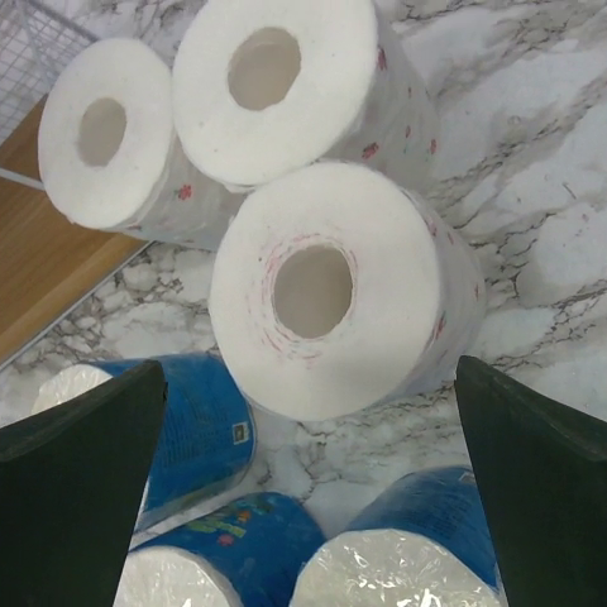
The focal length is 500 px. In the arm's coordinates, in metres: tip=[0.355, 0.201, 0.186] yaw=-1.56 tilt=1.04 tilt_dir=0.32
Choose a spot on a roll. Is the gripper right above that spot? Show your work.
Roll: at (348, 294)
Spot straight below the gripper: (376, 365)
Gap right in the picture ≈ -0.013 m
Gap up in the picture ≈ 0.029 m
Picture right, in the arm's axes = (cos(yaw), sin(yaw)) = (cos(-1.56), sin(-1.56)) = (0.011, -1.000)
Picture up, in the arm's axes = (-sin(yaw), cos(yaw)) = (1.000, 0.011)
Move = gap right × picture right + gap up × picture up = -0.013 × (0.011, -1.000) + 0.029 × (1.000, 0.011) = (0.029, 0.013) m
Target = tip + move = (0.355, 0.201) + (0.029, 0.013) = (0.384, 0.214) m
Length of the move = √(0.029² + 0.013²) = 0.032 m
Lined up (within 0.02 m)? 0.032 ≥ 0.02, so no
